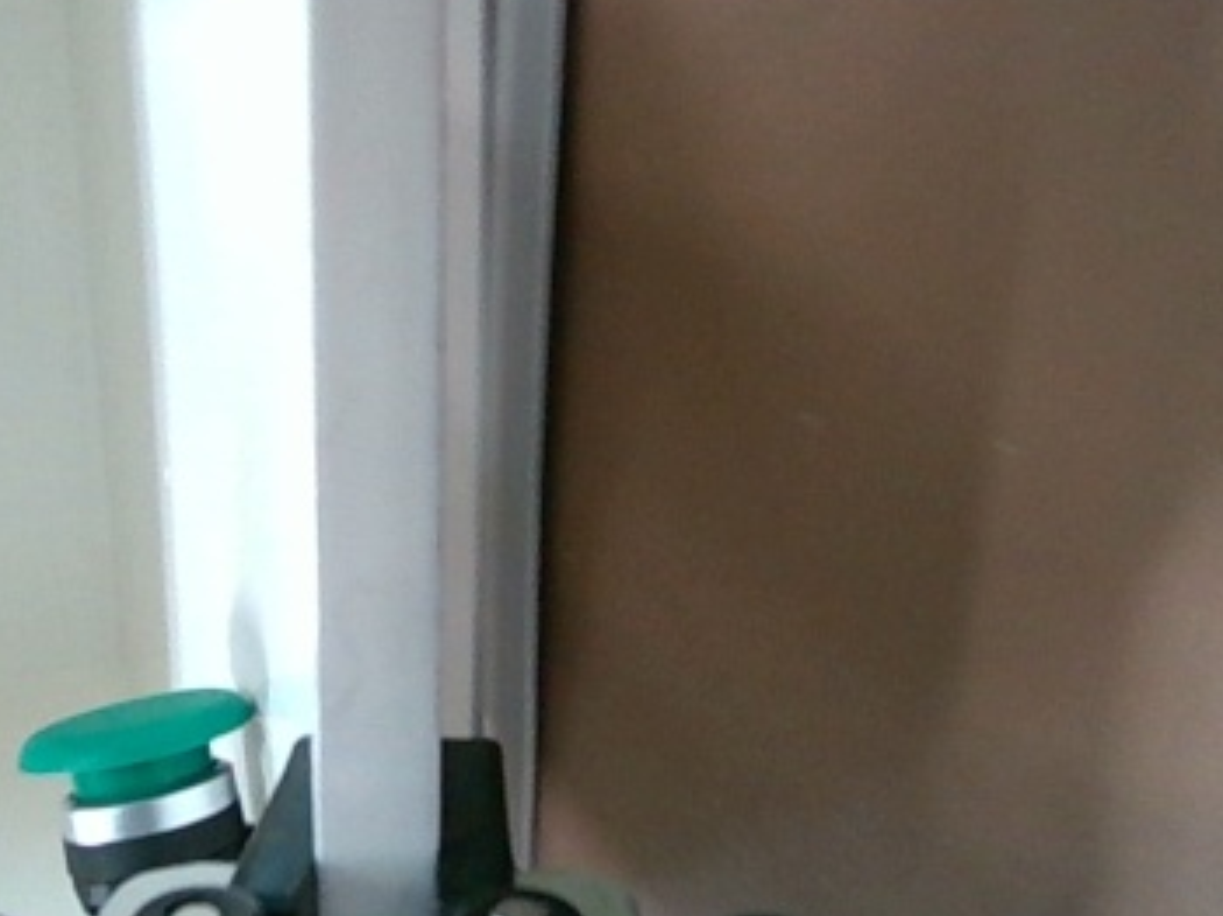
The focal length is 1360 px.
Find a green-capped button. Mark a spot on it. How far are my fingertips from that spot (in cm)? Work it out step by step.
Where the fingertips would meet: pixel (394, 866), depth ≈ 16.4 cm
Green-capped button: pixel (138, 749), depth ≈ 19.7 cm
Forward = object depth - fingertip depth = 19.7 - 16.4 = 3.3 cm
Right of the fingertips ≈ -3.9 cm
Down from the fingertips ≈ -0.5 cm
Straight-line distance = √(forward² + right² + down²) = √(3.3² + (-3.9)² + (-0.5)²) = 5.1 cm
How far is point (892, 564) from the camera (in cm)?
20.9
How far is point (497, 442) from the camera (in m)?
0.320
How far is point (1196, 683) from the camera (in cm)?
15.9
